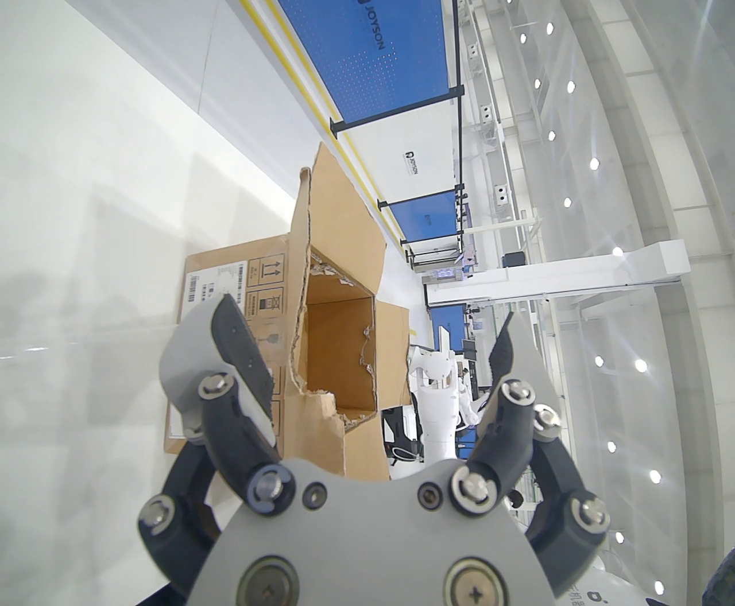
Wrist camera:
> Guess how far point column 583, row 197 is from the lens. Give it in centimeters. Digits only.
534.2
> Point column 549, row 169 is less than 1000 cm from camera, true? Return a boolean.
true
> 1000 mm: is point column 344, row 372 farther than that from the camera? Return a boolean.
false
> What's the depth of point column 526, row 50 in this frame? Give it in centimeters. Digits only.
577.4
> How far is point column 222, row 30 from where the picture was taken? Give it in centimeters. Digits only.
123.5
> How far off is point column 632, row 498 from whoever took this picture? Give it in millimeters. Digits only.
4789
